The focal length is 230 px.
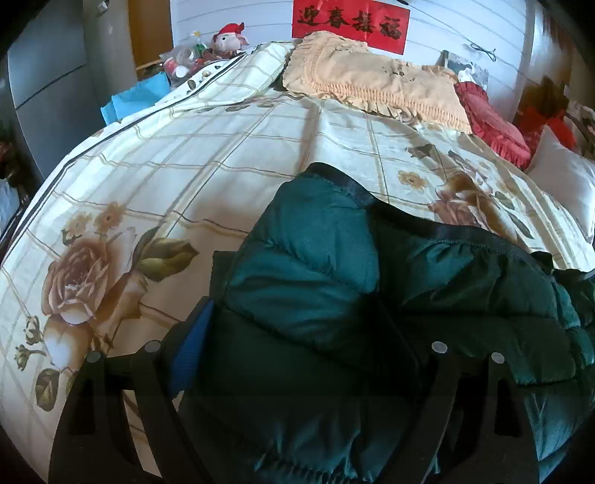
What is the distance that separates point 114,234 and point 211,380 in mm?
221

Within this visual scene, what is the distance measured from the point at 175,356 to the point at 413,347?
0.09 metres

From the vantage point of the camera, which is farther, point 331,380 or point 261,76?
point 261,76

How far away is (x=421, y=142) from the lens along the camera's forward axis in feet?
1.05

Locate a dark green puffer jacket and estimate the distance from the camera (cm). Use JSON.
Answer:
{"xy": [316, 261], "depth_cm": 10.8}

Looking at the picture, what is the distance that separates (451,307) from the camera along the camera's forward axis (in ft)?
0.31

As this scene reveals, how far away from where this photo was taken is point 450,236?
10.4 centimetres

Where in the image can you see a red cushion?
(491, 123)

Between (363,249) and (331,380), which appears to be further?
(363,249)

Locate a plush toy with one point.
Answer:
[231,37]

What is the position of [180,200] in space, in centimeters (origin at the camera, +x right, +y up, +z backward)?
(-12.8, 4.9, -23.3)

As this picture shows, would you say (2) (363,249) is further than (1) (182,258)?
No

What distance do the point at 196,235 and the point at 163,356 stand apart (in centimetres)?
15.2

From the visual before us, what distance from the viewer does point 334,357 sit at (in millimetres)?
91

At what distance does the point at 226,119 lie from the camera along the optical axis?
38.4 centimetres

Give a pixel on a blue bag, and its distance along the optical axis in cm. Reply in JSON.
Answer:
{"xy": [138, 97], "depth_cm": 52.6}

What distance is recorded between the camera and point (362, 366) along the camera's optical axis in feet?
0.29

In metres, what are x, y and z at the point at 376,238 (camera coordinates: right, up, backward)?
(0.043, 0.003, -0.115)

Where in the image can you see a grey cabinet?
[48, 75]

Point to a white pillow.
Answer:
(565, 179)

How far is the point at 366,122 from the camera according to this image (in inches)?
15.17

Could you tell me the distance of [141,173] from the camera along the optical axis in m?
0.28

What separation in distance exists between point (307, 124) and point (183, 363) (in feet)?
1.27
